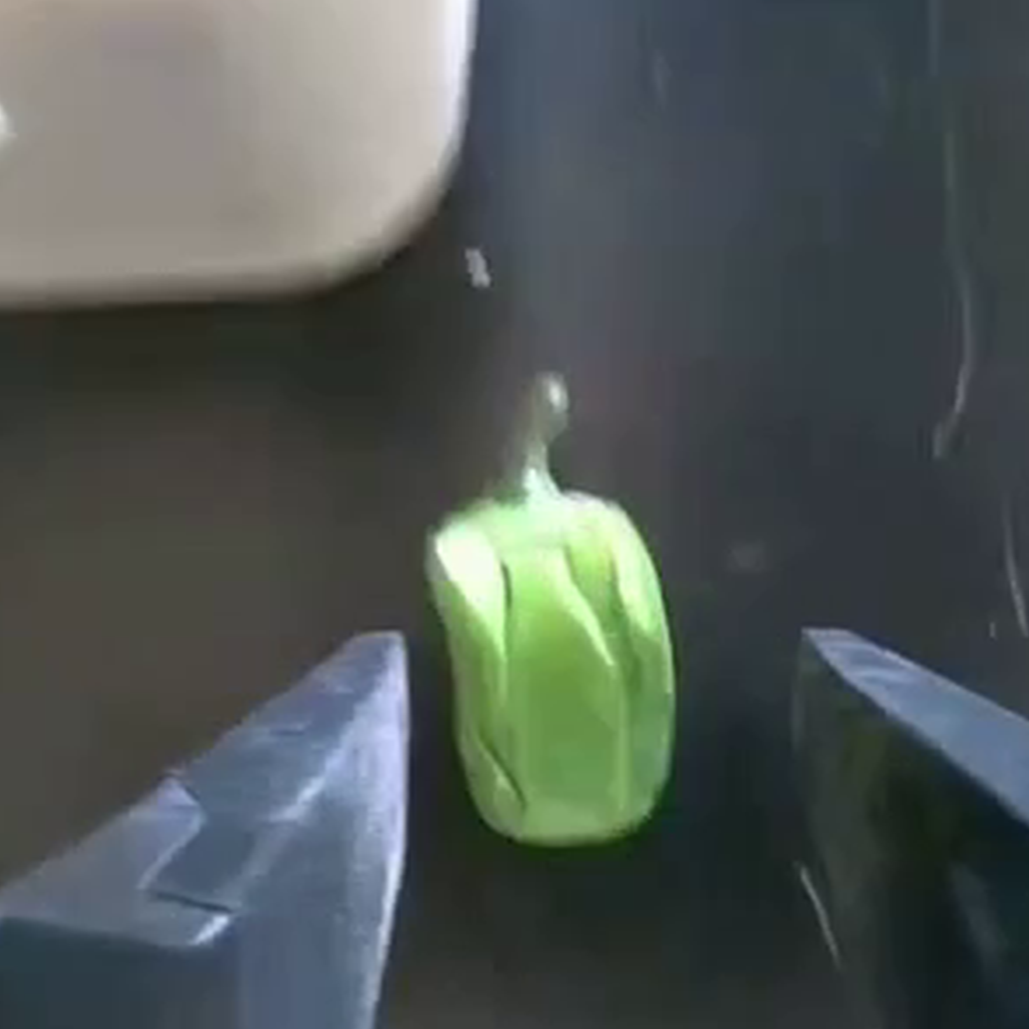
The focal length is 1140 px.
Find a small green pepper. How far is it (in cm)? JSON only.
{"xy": [544, 572], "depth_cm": 11.3}
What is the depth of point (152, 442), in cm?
14.2
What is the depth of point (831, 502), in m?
0.14
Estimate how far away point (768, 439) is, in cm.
14.1
